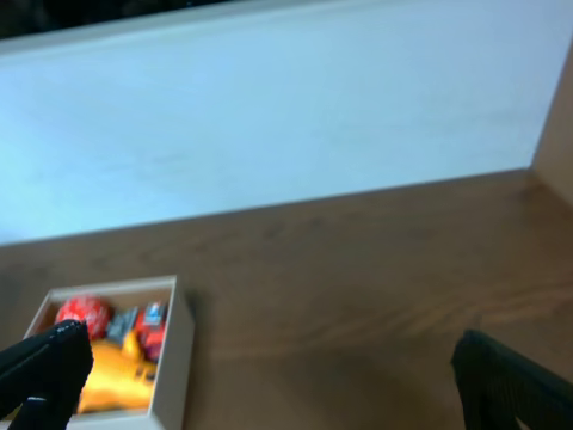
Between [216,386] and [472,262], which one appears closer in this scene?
[216,386]

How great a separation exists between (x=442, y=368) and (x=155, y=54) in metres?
0.61

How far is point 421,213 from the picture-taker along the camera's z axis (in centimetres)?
74.0

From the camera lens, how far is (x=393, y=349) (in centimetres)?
52.0

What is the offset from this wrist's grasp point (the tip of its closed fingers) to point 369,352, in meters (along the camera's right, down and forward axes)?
(0.114, 0.148, 0.424)

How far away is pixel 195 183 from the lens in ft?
2.48

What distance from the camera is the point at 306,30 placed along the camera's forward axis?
1.998ft

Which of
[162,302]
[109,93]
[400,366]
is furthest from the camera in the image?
[109,93]

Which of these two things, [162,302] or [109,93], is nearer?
[162,302]

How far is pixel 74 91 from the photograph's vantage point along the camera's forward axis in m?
0.63

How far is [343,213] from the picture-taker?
0.77 metres

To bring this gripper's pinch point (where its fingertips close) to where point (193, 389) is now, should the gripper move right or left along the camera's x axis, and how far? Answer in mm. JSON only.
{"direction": "left", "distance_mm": 117}

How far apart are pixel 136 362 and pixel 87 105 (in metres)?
0.44

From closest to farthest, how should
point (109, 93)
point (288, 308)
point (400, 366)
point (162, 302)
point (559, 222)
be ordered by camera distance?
1. point (400, 366)
2. point (162, 302)
3. point (288, 308)
4. point (109, 93)
5. point (559, 222)

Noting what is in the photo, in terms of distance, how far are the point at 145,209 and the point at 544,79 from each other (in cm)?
78.9

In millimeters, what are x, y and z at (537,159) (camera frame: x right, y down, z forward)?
(502, -111, 792)

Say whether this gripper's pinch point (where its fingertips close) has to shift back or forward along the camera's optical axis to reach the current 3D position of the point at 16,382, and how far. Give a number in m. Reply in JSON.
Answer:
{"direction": "back", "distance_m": 0.026}

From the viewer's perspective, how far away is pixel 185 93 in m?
0.65

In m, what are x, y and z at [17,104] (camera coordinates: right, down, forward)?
(-0.456, -0.187, 0.629)

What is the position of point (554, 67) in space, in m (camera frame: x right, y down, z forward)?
(0.468, -0.258, 0.691)

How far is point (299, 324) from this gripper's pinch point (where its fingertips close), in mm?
488

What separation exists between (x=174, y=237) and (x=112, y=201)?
0.482 feet

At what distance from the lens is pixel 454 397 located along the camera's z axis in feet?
1.52

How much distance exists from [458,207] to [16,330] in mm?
803

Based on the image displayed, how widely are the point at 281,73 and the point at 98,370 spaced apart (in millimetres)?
510

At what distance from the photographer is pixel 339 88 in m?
0.67
